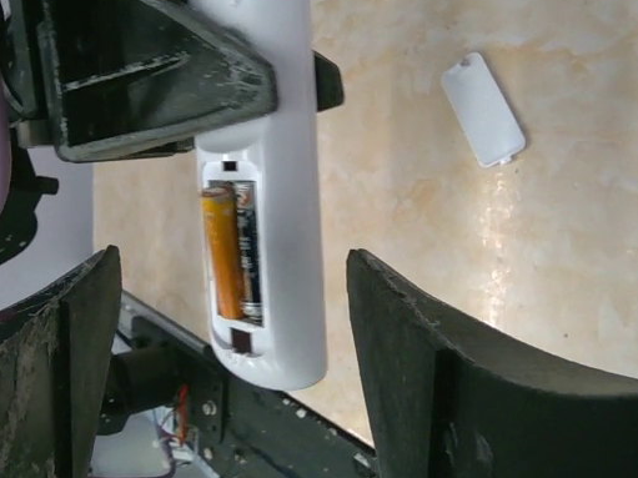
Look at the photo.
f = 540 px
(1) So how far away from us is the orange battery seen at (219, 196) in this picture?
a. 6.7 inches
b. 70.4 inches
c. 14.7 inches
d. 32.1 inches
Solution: a.
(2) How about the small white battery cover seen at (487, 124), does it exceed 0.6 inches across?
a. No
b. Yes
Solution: b.
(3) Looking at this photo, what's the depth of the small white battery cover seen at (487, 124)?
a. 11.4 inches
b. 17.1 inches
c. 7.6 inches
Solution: a.
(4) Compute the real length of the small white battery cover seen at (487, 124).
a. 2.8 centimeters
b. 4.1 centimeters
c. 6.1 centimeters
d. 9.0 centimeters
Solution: c.
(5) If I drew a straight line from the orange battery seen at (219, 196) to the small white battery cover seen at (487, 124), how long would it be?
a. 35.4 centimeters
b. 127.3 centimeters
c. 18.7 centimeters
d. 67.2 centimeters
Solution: c.
